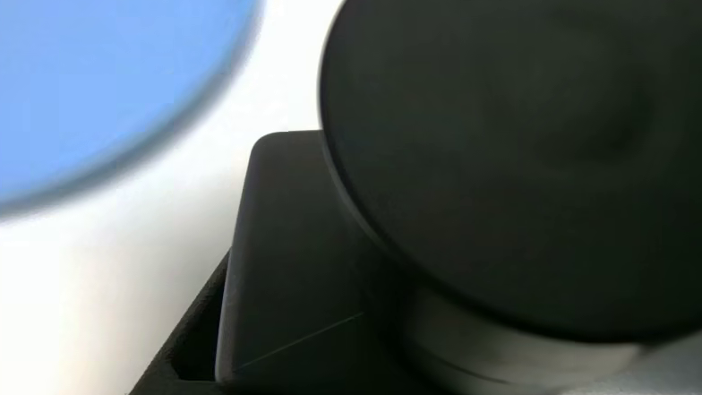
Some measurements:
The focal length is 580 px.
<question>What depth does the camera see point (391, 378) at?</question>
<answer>Estimated at 7.0cm.</answer>
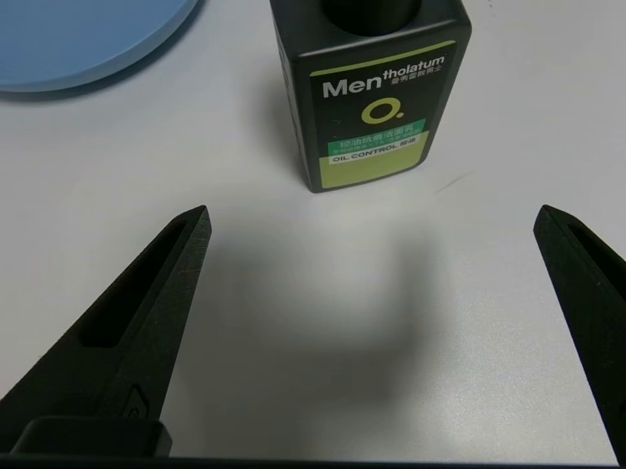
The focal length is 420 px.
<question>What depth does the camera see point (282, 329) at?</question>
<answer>Estimated at 20.4cm.</answer>
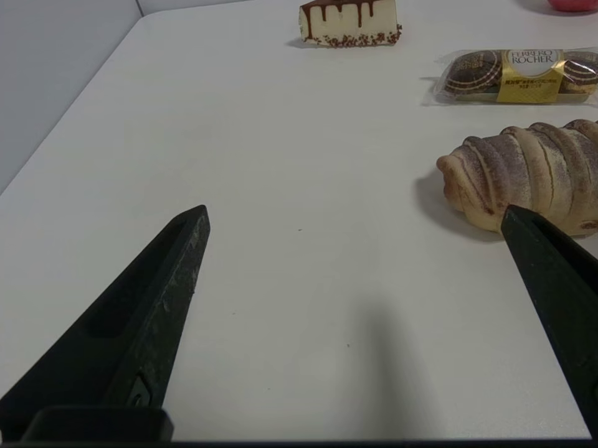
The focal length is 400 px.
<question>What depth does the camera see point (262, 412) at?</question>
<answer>Estimated at 20.3cm.</answer>
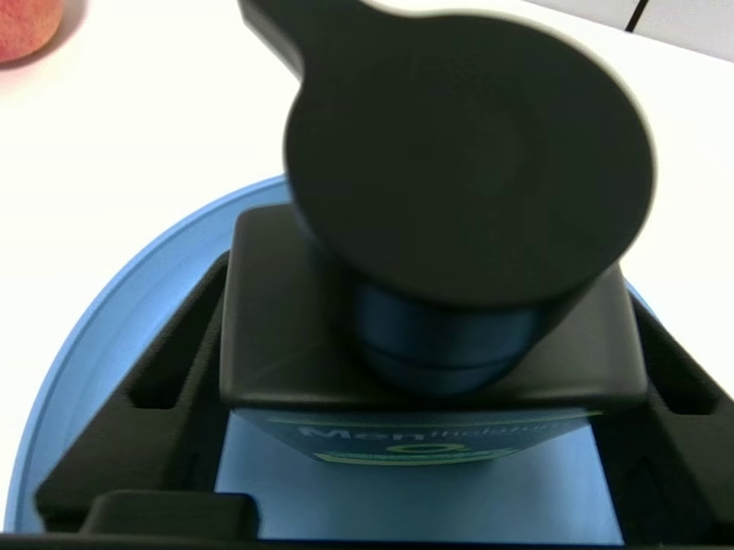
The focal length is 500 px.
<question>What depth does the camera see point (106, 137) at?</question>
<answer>Estimated at 24.2cm.</answer>
